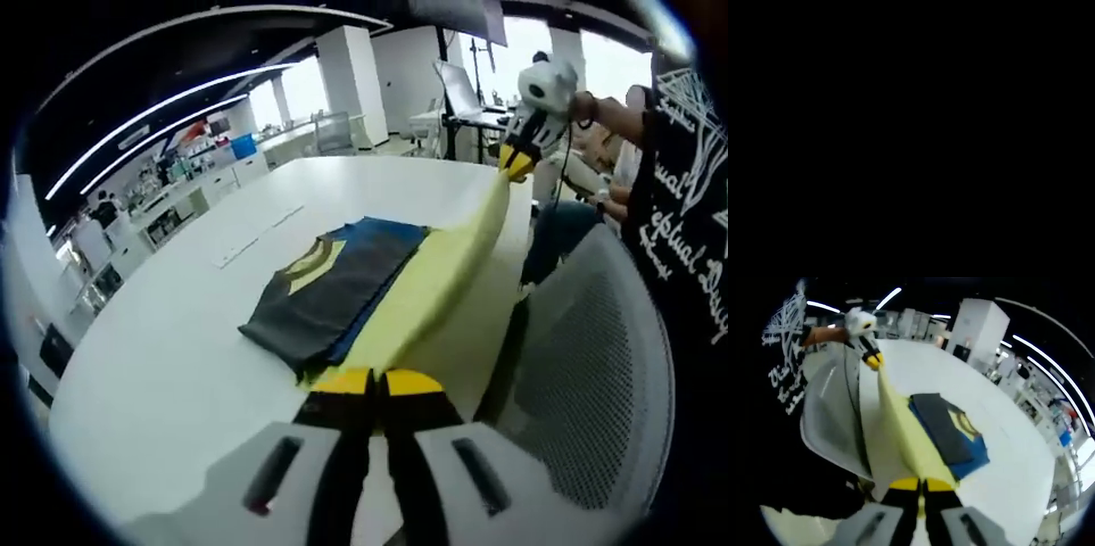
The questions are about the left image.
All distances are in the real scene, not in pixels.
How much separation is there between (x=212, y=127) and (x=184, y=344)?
5226mm

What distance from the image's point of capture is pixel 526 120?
240 millimetres

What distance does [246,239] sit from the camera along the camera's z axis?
0.58 m

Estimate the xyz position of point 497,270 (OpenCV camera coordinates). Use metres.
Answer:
(0.194, 0.001, 0.344)

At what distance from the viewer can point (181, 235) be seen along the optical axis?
765mm

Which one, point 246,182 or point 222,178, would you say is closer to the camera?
point 222,178

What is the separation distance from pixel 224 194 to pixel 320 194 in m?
1.94

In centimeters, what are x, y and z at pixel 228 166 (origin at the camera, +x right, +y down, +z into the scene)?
(-146.9, -104.4, 195.4)

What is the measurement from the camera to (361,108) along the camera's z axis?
3.41m

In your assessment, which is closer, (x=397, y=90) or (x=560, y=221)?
(x=560, y=221)

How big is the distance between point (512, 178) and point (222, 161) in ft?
9.88

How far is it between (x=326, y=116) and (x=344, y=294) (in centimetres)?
297.8

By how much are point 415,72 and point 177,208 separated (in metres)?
5.18

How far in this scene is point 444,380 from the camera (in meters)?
0.24

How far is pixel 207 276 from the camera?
48.5 centimetres

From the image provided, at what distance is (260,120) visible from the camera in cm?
485.6

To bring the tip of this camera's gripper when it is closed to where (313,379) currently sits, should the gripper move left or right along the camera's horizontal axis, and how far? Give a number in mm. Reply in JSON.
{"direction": "left", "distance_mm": 71}

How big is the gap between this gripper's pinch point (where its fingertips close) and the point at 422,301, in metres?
0.06

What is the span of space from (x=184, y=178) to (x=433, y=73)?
18.107 ft

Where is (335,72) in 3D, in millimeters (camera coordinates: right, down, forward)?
(-681, -3418, 3087)

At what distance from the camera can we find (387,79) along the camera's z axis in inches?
144.03

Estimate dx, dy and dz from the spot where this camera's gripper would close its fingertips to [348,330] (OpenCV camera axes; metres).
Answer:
(-0.030, 0.027, 0.175)

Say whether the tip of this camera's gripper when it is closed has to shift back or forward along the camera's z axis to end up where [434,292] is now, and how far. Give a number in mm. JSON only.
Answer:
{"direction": "forward", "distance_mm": 40}

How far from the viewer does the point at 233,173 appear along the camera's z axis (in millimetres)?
2000

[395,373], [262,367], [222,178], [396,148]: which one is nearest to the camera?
[395,373]

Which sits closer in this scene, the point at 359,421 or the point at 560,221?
the point at 359,421

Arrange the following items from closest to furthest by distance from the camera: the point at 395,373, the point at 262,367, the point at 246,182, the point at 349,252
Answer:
the point at 395,373 → the point at 262,367 → the point at 349,252 → the point at 246,182
